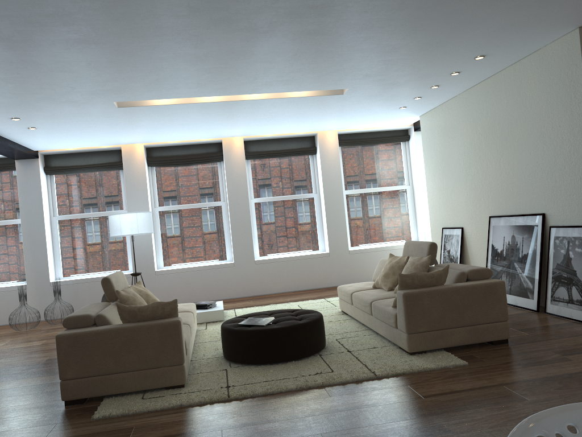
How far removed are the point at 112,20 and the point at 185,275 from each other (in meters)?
6.04

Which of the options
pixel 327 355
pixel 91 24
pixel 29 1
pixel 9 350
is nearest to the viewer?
pixel 29 1

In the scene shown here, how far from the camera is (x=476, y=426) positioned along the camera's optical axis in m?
2.98

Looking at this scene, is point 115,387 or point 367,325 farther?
point 367,325

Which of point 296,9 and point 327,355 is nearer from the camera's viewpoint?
point 296,9

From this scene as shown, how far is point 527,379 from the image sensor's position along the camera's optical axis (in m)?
3.69

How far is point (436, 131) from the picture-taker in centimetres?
846

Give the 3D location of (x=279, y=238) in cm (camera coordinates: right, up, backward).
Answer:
(-22, -39, -996)

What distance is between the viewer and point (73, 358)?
4084 millimetres

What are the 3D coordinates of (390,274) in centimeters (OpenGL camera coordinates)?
(120, -67, -607)

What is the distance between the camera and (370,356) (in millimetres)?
4620

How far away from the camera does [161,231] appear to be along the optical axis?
963 cm

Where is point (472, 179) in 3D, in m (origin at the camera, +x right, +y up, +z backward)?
(2.68, 0.58, -7.45)

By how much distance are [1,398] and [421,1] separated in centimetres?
497

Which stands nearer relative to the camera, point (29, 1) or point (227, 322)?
point (29, 1)

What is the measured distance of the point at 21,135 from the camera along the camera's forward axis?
24.7 ft

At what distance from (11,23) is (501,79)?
553cm

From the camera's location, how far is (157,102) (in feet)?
21.5

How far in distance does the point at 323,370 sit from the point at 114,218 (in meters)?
5.01

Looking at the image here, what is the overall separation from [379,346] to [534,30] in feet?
11.5

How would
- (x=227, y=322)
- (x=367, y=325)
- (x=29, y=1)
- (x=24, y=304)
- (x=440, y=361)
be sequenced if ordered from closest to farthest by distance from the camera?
(x=29, y=1)
(x=440, y=361)
(x=227, y=322)
(x=367, y=325)
(x=24, y=304)

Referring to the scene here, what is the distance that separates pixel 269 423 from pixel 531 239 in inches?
166

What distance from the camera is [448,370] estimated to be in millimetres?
4074
